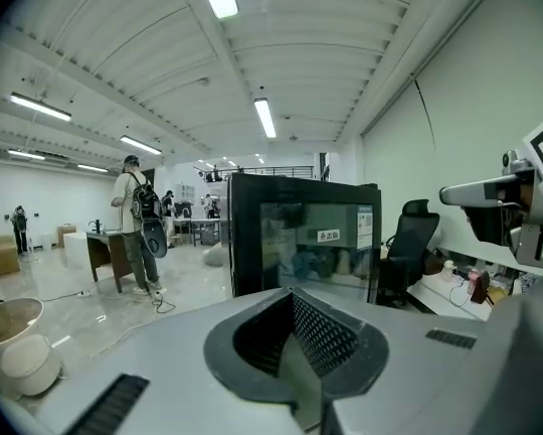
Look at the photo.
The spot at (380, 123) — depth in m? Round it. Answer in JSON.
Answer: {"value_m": 1.8}
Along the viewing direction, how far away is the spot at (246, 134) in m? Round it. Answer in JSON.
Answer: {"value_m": 3.4}
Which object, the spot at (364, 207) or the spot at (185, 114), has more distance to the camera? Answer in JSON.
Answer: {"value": "spot at (185, 114)"}
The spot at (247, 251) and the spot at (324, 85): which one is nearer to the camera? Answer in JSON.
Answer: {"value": "spot at (247, 251)"}
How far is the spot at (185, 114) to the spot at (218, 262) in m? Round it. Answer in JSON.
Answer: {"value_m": 2.8}
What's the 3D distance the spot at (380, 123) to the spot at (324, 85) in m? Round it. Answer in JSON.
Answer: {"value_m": 1.1}
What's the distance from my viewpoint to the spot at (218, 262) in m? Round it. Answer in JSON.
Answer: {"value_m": 2.6}
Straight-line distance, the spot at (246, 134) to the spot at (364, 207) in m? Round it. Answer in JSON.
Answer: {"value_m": 3.7}
